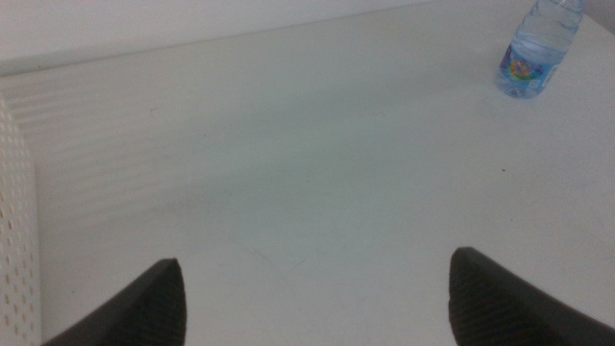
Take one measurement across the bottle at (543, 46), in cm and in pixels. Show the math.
Physical size: about 6.2 cm
Edges: (516, 33), (563, 56)
Size in pixels = sqrt((563 - 516)^2 + (56 - 33)^2) = 52 px
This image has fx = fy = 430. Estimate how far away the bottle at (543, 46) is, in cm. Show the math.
Distance = focal length * physical size / size in pixels = 430 * 6.2 / 52 = 51.3 cm
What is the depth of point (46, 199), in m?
0.436
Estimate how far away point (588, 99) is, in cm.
59.2
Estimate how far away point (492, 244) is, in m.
0.432
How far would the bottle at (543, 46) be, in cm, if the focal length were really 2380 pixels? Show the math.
Distance = focal length * physical size / size in pixels = 2380 * 6.2 / 52 = 283.8 cm
